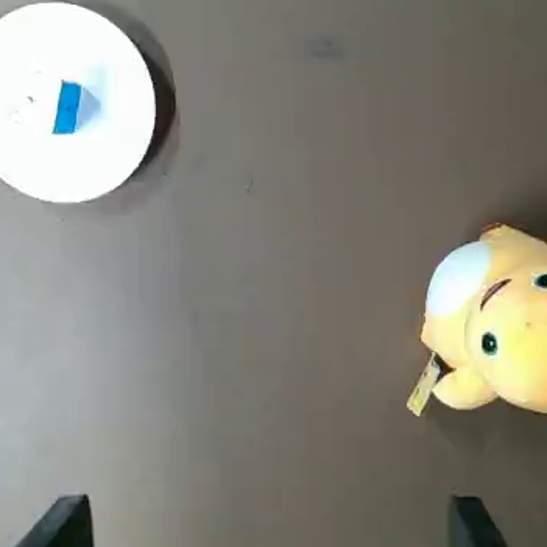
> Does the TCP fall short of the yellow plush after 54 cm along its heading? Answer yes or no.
no
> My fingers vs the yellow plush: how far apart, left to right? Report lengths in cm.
15.6 cm right
